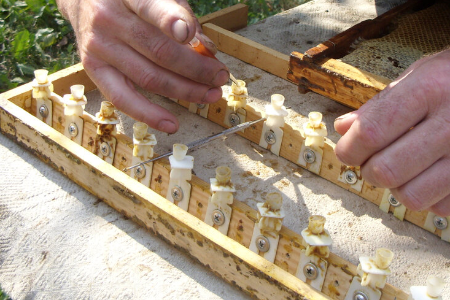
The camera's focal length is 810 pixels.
sensor-to-metal grafting needle at column 201, row 140 distance ... 26 inches
nearer of the point at column 404, row 243 and the point at column 431, row 151 ... the point at column 431, row 151
distance from the point at column 404, row 243 to the metal grafting needle at column 201, row 140 ... 7 inches
camera depth of the point at column 91, row 204 ... 24 inches
depth reading for the point at column 191, row 119 ... 27 inches
